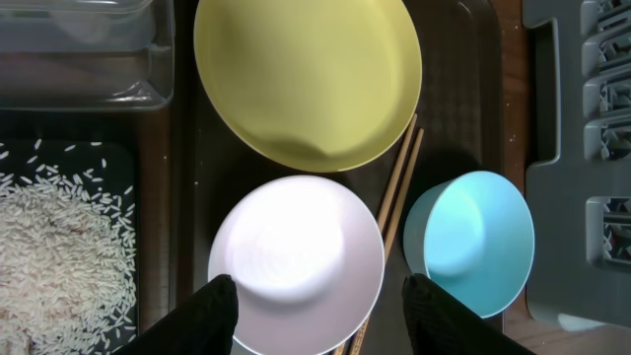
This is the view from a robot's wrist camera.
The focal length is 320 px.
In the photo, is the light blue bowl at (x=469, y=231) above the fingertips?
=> Yes
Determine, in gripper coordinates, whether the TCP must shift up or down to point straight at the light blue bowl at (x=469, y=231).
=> Down
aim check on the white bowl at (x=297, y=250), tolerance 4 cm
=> No
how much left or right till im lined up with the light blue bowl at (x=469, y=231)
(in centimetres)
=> Right: 14.8 cm
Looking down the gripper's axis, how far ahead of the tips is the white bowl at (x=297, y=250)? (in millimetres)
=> 129 mm
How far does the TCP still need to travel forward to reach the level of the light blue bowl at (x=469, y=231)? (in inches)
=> 7.3 in
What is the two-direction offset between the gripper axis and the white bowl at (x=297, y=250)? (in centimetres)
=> Left: 1.6 cm and down: 8.9 cm
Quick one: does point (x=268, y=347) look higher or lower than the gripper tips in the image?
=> Lower
